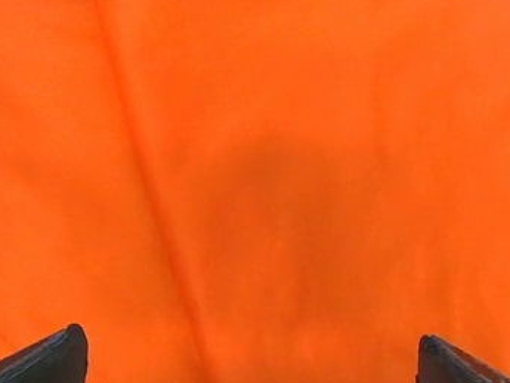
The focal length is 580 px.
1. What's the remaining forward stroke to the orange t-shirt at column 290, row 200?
About 0.177 m, forward only.
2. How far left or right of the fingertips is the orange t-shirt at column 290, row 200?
It's 0.014 m to the right.
